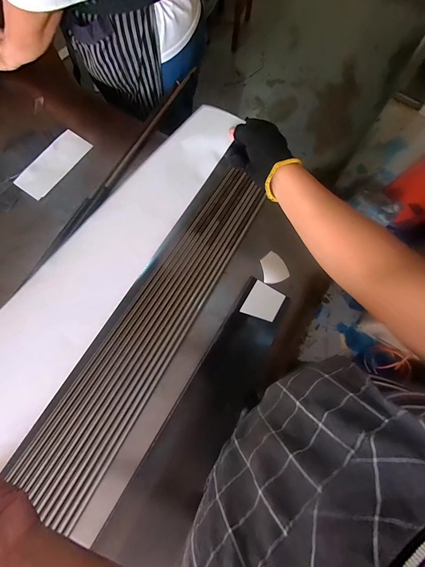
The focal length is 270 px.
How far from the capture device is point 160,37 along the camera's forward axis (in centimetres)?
56.1

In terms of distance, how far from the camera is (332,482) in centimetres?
19.1

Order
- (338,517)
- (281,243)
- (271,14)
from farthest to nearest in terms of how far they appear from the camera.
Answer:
(271,14) > (281,243) > (338,517)

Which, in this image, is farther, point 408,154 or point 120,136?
point 408,154

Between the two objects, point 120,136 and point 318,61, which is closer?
point 120,136

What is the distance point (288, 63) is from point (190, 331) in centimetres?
193.5

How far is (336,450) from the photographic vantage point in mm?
205

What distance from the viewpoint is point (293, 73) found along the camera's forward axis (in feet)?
5.507

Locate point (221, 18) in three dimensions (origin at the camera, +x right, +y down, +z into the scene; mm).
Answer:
(55, -1563, 1567)

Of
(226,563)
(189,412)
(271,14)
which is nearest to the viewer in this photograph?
(226,563)

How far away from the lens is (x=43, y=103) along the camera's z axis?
24.93 inches

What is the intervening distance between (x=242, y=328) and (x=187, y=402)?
0.559ft

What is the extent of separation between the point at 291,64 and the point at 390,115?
99.6 cm

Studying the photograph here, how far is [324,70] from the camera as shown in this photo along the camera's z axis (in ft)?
5.209

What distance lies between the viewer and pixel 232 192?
566 mm

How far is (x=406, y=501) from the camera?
0.160 metres

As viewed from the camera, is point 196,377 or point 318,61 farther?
point 318,61

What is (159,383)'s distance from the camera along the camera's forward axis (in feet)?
1.623

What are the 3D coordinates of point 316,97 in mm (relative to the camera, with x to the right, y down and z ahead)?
(620, -1102, 1576)

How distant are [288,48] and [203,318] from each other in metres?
1.922

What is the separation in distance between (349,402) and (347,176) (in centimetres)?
139.3

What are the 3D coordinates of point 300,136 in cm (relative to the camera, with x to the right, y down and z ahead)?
(48.0, -80.0, 145.0)

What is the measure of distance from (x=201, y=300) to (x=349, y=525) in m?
0.400
